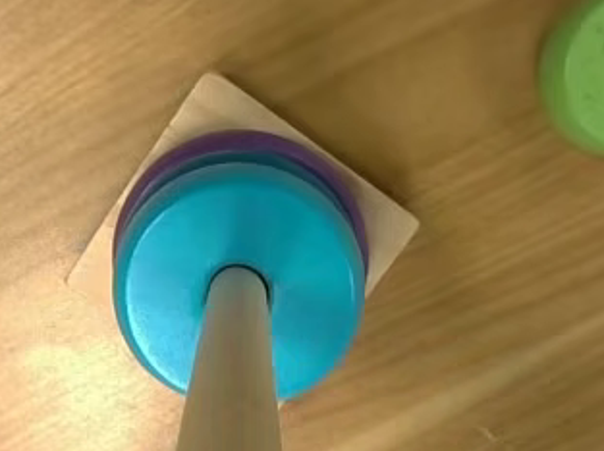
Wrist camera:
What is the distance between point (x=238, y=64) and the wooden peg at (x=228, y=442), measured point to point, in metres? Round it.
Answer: The vector from point (x=238, y=64) to the wooden peg at (x=228, y=442) has a length of 0.18 metres.
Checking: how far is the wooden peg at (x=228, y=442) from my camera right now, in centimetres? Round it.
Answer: The z-distance from the camera to the wooden peg at (x=228, y=442) is 9 centimetres.
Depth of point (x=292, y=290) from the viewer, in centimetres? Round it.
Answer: The depth of point (x=292, y=290) is 19 centimetres.
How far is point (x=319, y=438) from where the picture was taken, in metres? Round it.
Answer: From where the picture was taken, point (x=319, y=438) is about 0.28 metres away.
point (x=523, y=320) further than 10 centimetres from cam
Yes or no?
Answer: Yes.
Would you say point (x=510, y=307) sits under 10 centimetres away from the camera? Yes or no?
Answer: No.
